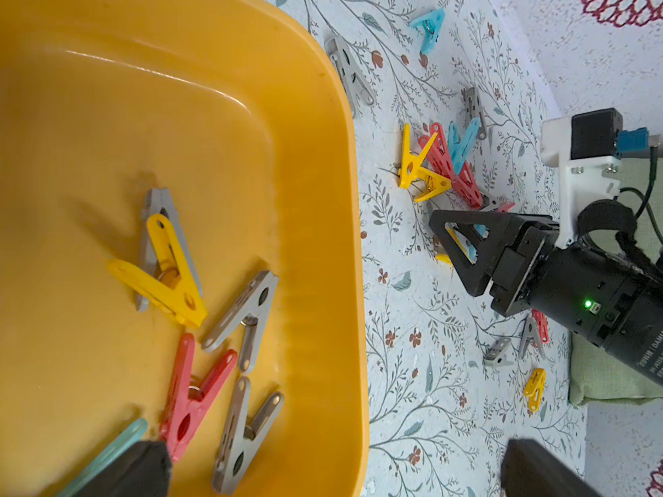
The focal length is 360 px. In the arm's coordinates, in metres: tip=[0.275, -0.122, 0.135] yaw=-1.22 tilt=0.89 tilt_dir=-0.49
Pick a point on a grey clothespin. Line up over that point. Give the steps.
Grey clothespin: at (248, 313)
Going straight down, the gripper lands at: (184, 378)
Offset right in the image ≈ 0.035 m
Offset up in the image ≈ 0.028 m
Image right, in the arm's axes = (cos(yaw), sin(yaw)) = (cos(-1.22), sin(-1.22)) = (0.344, -0.939)
Image up, in the arm's axes = (-sin(yaw), cos(yaw)) = (0.939, 0.344)
Move = offset right × image right + offset up × image up = 0.035 × (0.344, -0.939) + 0.028 × (0.939, 0.344) = (0.038, -0.023) m
Target = tip + move = (0.275, -0.122) + (0.038, -0.023) = (0.313, -0.145) m
Length of the move = √(0.038² + (-0.023)²) = 0.044 m
Lined up already (within 0.02 m)? 0.044 ≥ 0.02, so no
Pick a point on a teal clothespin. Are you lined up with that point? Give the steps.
Teal clothespin: at (430, 22)
Going straight down, the gripper lands at: (184, 378)
Offset right in the image ≈ 0.238 m
Offset up in the image ≈ 0.292 m
Image right, in the arm's axes = (cos(yaw), sin(yaw)) = (cos(-1.22), sin(-1.22)) = (0.344, -0.939)
Image up, in the arm's axes = (-sin(yaw), cos(yaw)) = (0.939, 0.344)
Move = offset right × image right + offset up × image up = 0.238 × (0.344, -0.939) + 0.292 × (0.939, 0.344) = (0.356, -0.123) m
Target = tip + move = (0.275, -0.122) + (0.356, -0.123) = (0.631, -0.245) m
Length of the move = √(0.356² + (-0.123)²) = 0.377 m
Lined up (within 0.02 m)? 0.377 ≥ 0.02, so no
